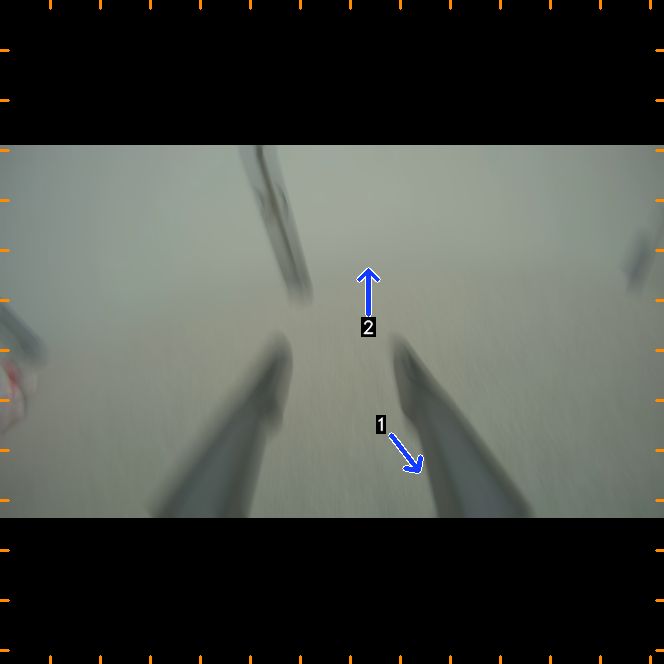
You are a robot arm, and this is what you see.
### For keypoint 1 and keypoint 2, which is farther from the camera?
keypoint 2

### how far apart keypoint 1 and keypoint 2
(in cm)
approx. 60.3 centimeters

